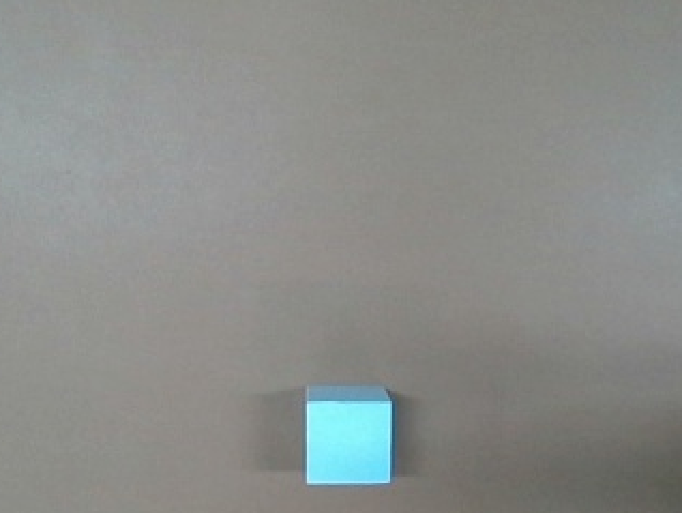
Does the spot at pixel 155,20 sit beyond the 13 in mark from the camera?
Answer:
yes
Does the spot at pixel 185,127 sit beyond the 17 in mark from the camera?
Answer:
yes
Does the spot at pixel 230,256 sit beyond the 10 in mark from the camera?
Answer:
yes
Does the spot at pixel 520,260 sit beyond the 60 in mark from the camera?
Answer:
no
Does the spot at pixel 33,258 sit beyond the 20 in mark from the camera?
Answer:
yes
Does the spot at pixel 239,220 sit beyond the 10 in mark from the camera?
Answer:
yes
